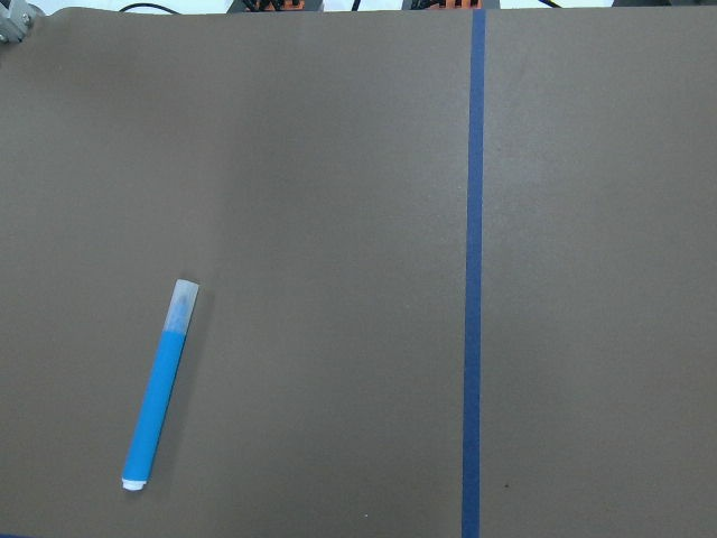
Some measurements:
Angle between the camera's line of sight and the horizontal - 73 deg
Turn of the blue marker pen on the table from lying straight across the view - 80 deg
